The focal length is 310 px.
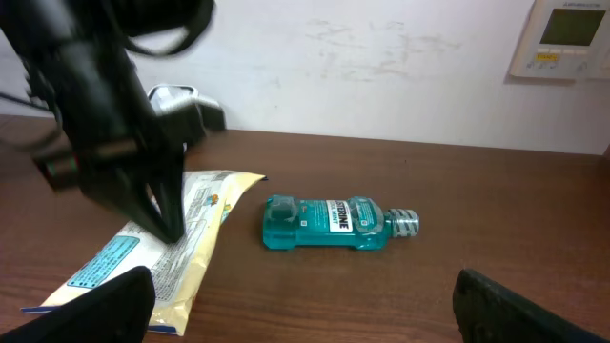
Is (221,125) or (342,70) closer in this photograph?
(221,125)

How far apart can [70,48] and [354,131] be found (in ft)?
1.663

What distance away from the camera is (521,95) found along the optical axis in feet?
1.857

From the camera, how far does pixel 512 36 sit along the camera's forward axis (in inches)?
20.44

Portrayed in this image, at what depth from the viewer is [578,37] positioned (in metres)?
0.509

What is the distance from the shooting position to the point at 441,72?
0.557 m

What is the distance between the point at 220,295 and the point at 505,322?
261 mm

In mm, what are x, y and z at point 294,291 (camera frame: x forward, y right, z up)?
(295, -8, -115)

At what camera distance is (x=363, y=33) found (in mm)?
534

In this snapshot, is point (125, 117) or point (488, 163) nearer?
point (125, 117)

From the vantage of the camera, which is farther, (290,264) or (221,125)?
(290,264)

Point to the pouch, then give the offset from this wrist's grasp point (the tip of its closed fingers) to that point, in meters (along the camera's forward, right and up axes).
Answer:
(172, 262), offset (0.175, -0.114, -0.046)

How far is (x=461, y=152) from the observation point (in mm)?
587

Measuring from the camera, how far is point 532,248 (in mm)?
362

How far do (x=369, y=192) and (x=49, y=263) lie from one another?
387mm

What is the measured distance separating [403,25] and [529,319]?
55.0cm

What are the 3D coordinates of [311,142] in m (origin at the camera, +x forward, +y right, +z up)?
(0.598, 0.017, 0.054)

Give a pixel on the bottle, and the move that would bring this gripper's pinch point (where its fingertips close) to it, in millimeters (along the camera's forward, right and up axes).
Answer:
(335, 222), offset (239, 35, -21)

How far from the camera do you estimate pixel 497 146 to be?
0.618 meters
